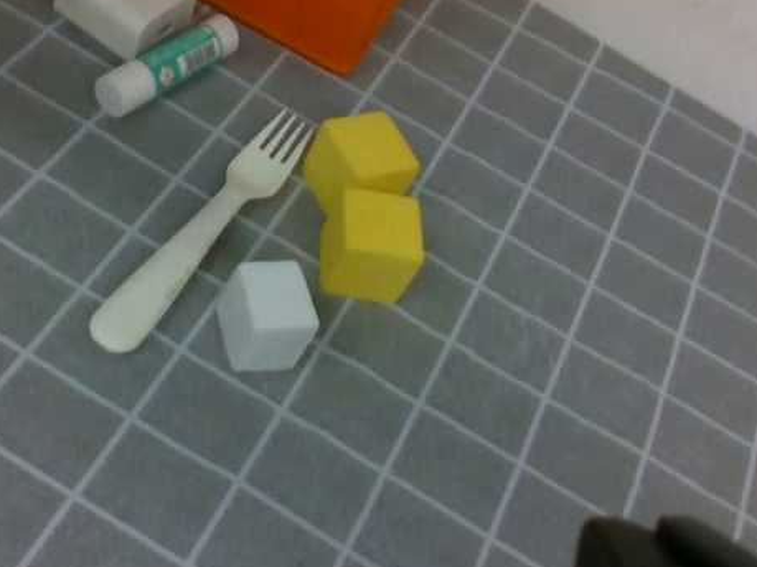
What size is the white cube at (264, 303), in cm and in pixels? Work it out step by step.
Actual size ~ 4.6 cm
Opposite edges: (255, 262), (279, 370)
Apparent size = sqrt((279 - 255)**2 + (370 - 262)**2) = 111 px
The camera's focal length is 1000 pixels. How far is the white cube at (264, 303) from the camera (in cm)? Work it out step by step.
Distance = focal length * actual size / apparent size = 1000 * 4.6 / 111 = 41.4 cm
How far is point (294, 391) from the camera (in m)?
0.407
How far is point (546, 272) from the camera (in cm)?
48.5
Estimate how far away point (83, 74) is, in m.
0.472
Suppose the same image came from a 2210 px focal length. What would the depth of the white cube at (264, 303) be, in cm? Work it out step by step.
Distance = focal length * actual size / apparent size = 2210 * 4.6 / 111 = 91.6 cm
